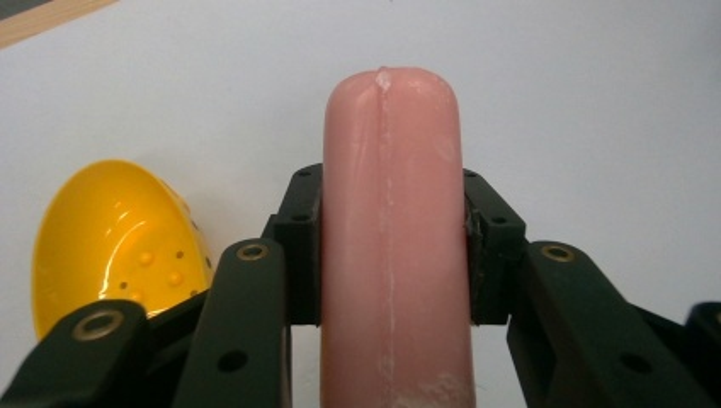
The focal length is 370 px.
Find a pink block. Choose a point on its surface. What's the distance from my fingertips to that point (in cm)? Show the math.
Where the fingertips would meet: at (376, 188), depth ≈ 10.8 cm
Pink block: at (397, 362), depth ≈ 7.3 cm
Ahead = object depth - fingertip depth = 7.3 - 10.8 = -3.5 cm
Right of the fingertips ≈ 0.3 cm
Down from the fingertips ≈ 3.6 cm
Total distance = √(ahead² + right² + down²) = √((-3.5)² + 0.3² + 3.6²) = 5.0 cm
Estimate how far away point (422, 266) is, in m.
0.078
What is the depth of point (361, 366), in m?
0.074
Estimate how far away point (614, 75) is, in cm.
27.6
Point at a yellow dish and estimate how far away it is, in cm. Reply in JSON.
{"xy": [118, 243], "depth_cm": 19.6}
